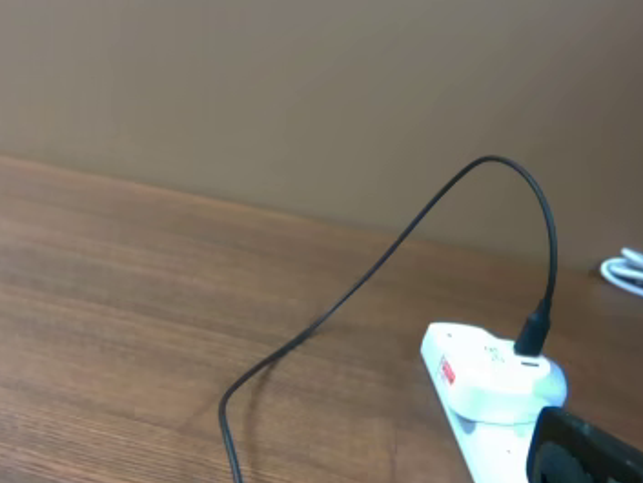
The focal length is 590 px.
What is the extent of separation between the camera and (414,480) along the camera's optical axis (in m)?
0.34

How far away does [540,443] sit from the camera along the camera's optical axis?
0.10 m

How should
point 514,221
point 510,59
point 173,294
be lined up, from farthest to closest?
1. point 514,221
2. point 510,59
3. point 173,294

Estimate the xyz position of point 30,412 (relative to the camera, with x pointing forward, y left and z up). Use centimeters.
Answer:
(31.6, 16.3, -9.6)

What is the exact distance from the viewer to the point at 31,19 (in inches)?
21.72

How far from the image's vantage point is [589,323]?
1.811 ft

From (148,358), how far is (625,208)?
1.634 ft

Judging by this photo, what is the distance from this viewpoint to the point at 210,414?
0.35 meters

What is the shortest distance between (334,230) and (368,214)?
47 millimetres

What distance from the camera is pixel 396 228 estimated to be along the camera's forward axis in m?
0.65

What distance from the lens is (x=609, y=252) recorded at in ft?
2.14

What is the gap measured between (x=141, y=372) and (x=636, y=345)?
411 millimetres

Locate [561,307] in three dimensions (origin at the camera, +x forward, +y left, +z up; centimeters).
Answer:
(57.0, -21.6, -5.9)

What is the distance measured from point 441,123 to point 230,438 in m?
0.38

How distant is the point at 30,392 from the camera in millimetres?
329

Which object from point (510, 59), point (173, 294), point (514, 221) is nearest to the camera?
point (173, 294)

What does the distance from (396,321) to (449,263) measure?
138mm

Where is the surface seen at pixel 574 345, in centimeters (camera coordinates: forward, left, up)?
(51.2, -20.3, -8.4)

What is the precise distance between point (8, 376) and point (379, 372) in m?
0.24

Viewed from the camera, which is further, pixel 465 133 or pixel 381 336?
pixel 465 133

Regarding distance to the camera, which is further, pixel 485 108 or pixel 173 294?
pixel 485 108

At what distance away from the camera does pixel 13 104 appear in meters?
0.59

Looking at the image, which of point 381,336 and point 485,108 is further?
point 485,108
